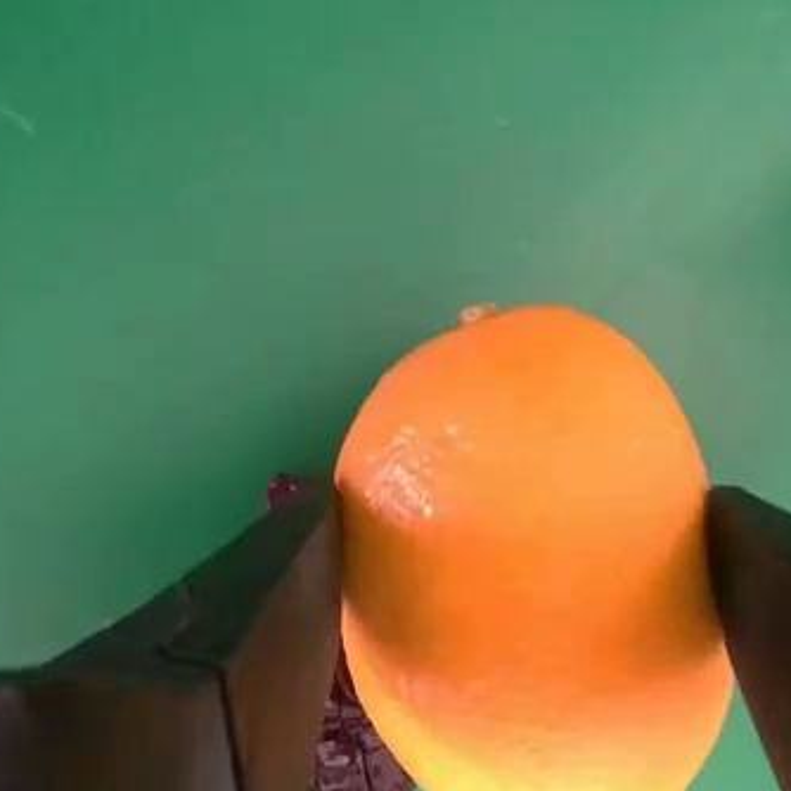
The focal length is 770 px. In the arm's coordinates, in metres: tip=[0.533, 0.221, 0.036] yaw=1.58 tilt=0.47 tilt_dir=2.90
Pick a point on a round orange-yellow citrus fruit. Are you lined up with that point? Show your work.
Round orange-yellow citrus fruit: at (534, 555)
Where the gripper would land: (537, 519)
Error right in the image ≈ -0.005 m
Error up in the image ≈ -0.003 m
Image right, in the arm's axes = (cos(yaw), sin(yaw)) = (cos(1.58), sin(1.58)) = (-0.009, 1.000)
Image up, in the arm's axes = (-sin(yaw), cos(yaw)) = (-1.000, -0.009)
Move = error right * image right + error up * image up = -0.005 * (-0.009, 1.000) + (-0.003) * (-1.000, -0.009) = (0.003, -0.005) m
Target = tip + move = (0.533, 0.221) + (0.003, -0.005) = (0.536, 0.216) m
Distance to move = sqrt(0.003^2 + (-0.005)^2) = 0.006 m
Lined up (within 0.02 m)? 0.006 < 0.02, so yes
